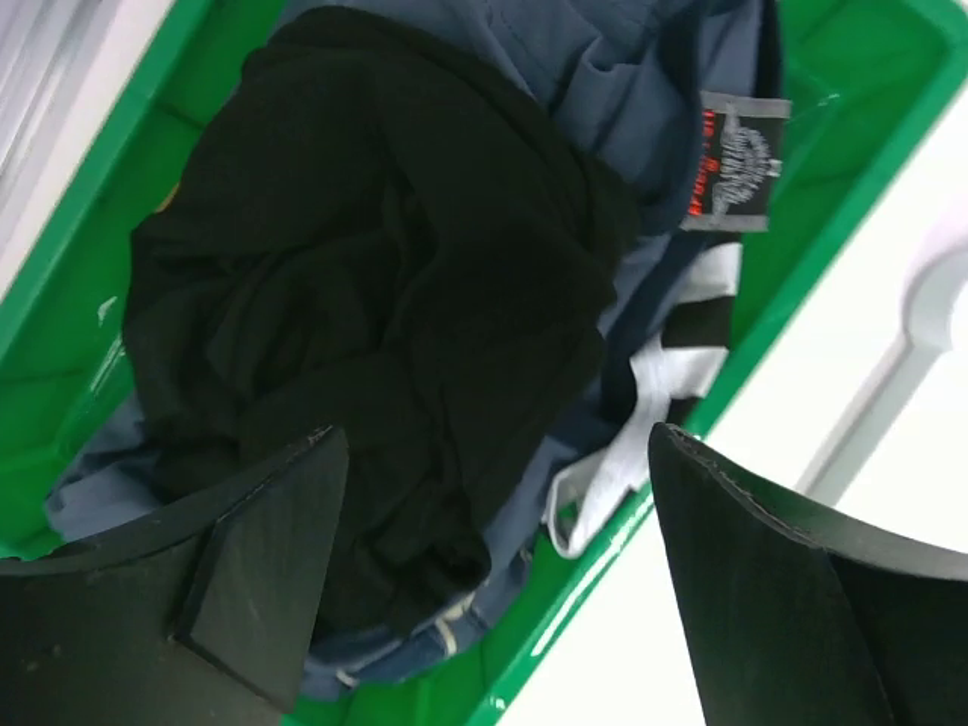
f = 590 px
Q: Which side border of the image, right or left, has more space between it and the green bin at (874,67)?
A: left
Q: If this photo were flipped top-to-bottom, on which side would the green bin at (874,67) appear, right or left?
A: right
